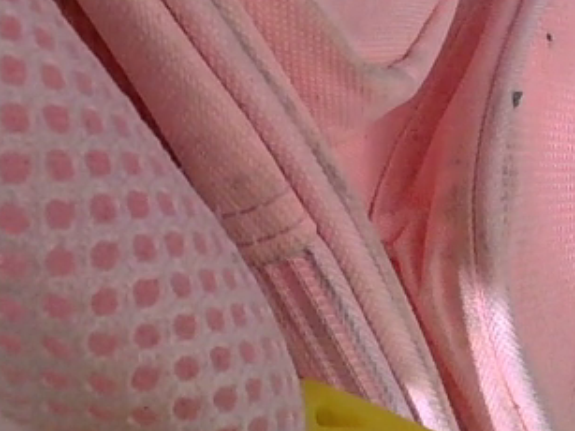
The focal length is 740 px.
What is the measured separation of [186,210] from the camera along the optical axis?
0.07m

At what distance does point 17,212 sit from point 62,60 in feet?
0.04

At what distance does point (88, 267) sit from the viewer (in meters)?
0.06

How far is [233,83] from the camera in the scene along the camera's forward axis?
0.10 meters

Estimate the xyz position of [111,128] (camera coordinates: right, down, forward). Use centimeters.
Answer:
(-1.4, -0.7, 5.9)

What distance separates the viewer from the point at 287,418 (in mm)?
70

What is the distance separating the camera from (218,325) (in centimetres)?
6.4

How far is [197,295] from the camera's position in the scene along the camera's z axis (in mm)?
63

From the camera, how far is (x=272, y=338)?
71 millimetres

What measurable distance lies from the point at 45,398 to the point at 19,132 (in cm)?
2.1

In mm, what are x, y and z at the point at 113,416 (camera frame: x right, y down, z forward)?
(-14, 16, 59)

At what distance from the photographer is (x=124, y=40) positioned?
89 millimetres

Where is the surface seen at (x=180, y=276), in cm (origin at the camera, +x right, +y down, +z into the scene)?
(-0.9, 0.5, 6.1)

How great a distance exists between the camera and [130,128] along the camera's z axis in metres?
0.06
